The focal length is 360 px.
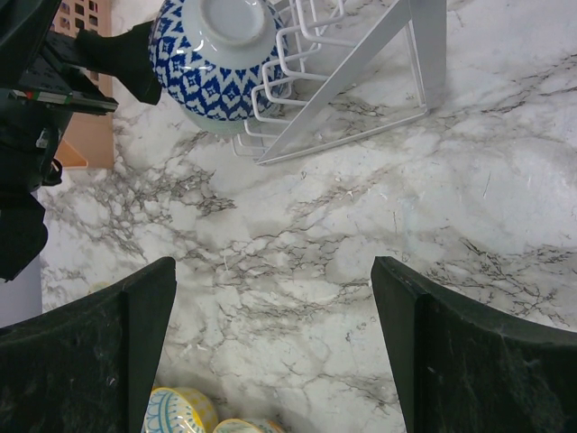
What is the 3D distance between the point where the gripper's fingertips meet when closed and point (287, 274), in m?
0.261

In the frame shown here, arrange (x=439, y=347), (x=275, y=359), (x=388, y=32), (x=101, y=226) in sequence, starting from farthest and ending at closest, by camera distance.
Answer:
1. (x=101, y=226)
2. (x=275, y=359)
3. (x=388, y=32)
4. (x=439, y=347)

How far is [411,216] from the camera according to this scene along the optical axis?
327mm

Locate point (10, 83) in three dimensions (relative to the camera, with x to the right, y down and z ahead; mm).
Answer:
(-178, -86, 223)

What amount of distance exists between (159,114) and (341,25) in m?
0.290

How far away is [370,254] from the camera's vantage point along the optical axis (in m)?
0.351

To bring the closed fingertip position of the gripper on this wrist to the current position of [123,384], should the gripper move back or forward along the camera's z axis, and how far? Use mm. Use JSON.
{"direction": "back", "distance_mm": 50}

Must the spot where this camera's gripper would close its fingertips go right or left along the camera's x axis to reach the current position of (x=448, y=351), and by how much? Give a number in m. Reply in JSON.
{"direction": "right", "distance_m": 0.044}

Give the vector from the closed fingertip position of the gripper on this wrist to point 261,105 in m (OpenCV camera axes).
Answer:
(-0.016, -0.109, 0.134)

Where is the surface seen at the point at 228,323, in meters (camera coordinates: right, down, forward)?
(-0.080, 0.137, 0.460)

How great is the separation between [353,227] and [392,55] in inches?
6.54

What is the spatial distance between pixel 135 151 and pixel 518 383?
57.4 cm

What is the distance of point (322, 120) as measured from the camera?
37.0 cm

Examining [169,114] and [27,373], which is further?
[169,114]

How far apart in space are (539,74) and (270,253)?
301 millimetres

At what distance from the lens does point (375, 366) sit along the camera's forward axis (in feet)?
1.166

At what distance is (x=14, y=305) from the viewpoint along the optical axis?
0.742 m

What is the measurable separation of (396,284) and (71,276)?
72.8cm

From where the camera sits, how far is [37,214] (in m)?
0.324

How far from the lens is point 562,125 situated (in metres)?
0.263

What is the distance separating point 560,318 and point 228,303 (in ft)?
1.132

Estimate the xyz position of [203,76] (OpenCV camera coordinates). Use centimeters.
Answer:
(-6.4, -10.4, 26.0)

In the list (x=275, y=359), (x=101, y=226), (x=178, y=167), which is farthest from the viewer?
(x=101, y=226)

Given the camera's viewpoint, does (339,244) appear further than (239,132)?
Yes

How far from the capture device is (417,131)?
0.319 m

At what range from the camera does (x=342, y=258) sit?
0.368m
